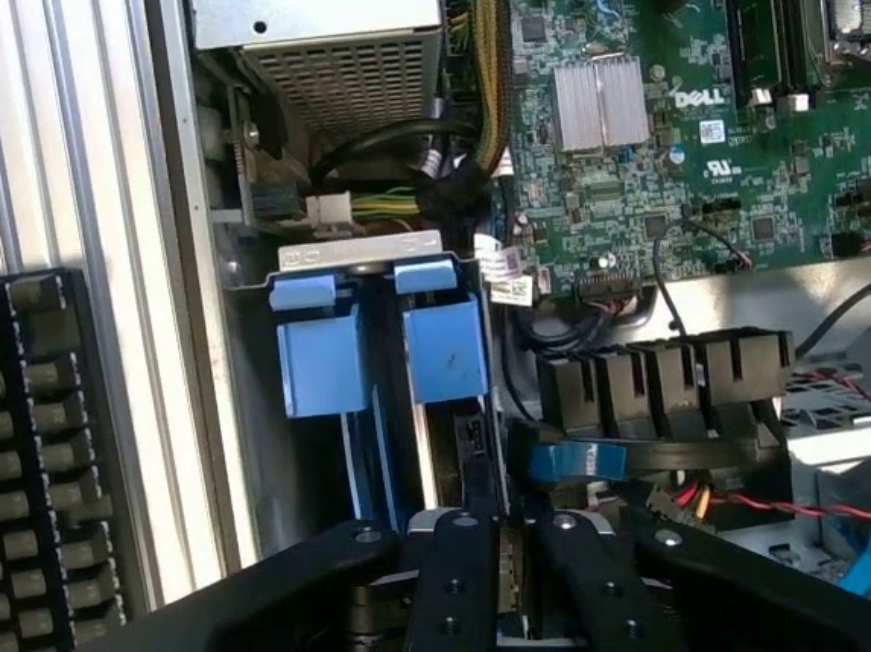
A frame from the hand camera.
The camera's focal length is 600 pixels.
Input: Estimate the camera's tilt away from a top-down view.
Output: 6°
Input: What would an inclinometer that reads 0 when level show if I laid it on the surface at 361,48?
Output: 89°
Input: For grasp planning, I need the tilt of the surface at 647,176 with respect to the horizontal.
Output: 3°
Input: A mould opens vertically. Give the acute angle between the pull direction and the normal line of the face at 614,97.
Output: 1°
